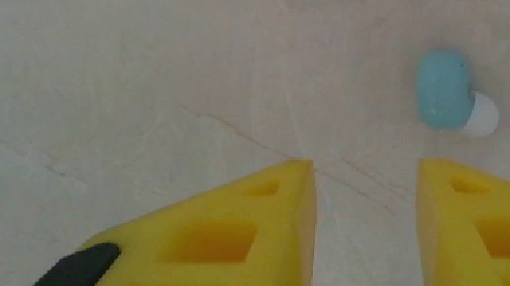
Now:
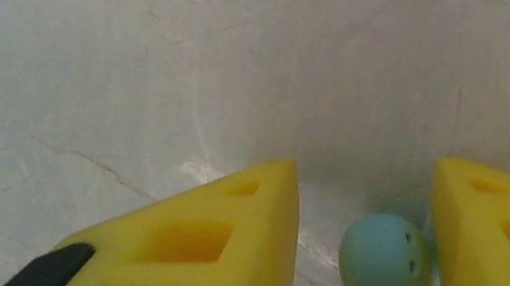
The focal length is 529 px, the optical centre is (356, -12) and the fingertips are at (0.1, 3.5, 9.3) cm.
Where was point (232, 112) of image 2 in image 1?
[307, 80]
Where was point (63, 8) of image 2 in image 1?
[204, 22]
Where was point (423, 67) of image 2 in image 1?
[421, 42]
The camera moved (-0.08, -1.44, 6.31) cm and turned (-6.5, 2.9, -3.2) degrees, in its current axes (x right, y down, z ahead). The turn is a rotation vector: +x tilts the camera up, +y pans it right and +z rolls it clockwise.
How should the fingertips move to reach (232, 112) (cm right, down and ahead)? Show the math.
Match in image 1: (307, 80)
Lens distortion: small
Corrected for the turn = (307, 80) rotated by (6.5, -2.9, 3.2) degrees = (277, 16)
Disparity in y = 16 - 112 = -96 px
Pixels from centre = 16 - (-12) = 28 px
Depth = (focal length × move down - pixels from centre × move ahead) / disparity = (529 × (-1.44) - 28 × 6.31) / (-96) = (-761.76 - 176.68) / (-96) = -938.44 / (-96) = 9.8 cm
Right of the camera = (x - centre x) × depth / focal length = (232 - 356) × 9.8 / 529 = -2.3 cm
Down from the camera = (y - centre y) × depth / focal length = (112 - (-12)) × 9.8 / 529 = 2.3 cm
From the fingertips = (right, down, depth) - fingertips = (-2.3, 2.3, 9.8) - (0.1, 3.5, 9.3) = (-2.4, -1.2, 0.5) cm
Is that point where the fingertips would close? maybe
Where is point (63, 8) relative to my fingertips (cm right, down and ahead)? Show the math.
Match in image 1: (204, 22)
Lens distortion: small
Corrected for the turn = (204, 22) rotated by (6.5, -2.9, 3.2) degrees = (175, -47)
Disparity in x = 175 - 63 = 112 px
Pixels from centre = 175 - 356 = -181 px
Depth = (focal length × move right - pixels from centre × move ahead) / disparity = (529 × (-0.08) - (-181) × 6.31) / 112 = (-42.32 - (-1142.11)) / 112 = 1099.79 / 112 = 9.8 cm
Right of the camera = (x - centre x) × depth / focal length = (63 - 356) × 9.8 / 529 = -5.4 cm
Down from the camera = (y - centre y) × depth / focal length = (8 - (-12)) × 9.8 / 529 = 0.4 cm
From the fingertips = (right, down, depth) - fingertips = (-5.4, 0.4, 9.8) - (0.1, 3.5, 9.3) = (-5.5, -3.1, 0.5) cm
Is that point where the fingertips would close? no
